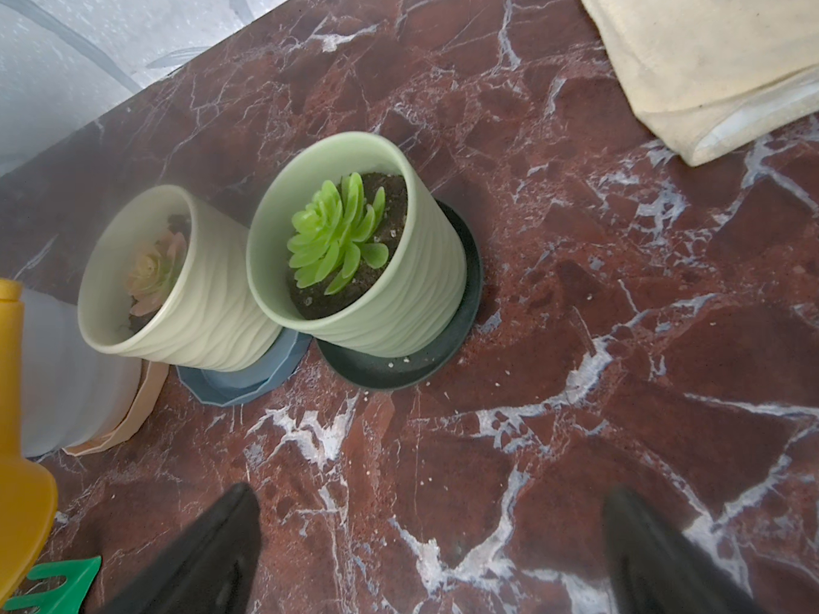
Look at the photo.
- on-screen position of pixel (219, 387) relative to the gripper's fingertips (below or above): above
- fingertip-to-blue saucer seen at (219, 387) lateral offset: left by 16.5 centimetres
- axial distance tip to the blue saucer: 18.2 centimetres
